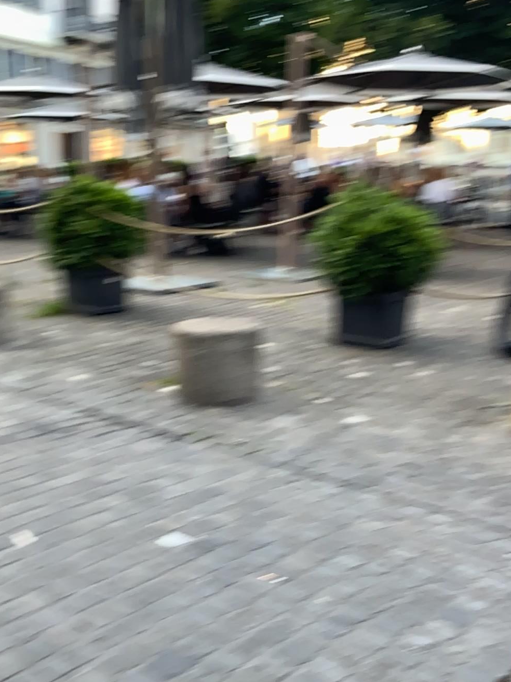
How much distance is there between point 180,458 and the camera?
12.4ft

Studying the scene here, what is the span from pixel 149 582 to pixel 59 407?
7.09 feet

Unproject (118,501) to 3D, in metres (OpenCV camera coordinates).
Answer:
(-0.54, 0.63, 3.24)

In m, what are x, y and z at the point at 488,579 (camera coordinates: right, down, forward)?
(0.73, 0.74, 2.58)

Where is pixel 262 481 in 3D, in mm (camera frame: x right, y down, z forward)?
(30, 600, 3522)

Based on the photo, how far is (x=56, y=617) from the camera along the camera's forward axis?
232 cm

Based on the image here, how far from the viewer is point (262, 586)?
2552mm

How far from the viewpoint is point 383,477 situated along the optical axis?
3.58m

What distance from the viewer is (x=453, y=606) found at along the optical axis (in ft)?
8.00

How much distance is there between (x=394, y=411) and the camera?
14.2 feet

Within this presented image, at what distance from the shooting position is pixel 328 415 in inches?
169

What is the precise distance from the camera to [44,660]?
2.12 metres

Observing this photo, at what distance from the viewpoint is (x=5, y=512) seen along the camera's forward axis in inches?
121
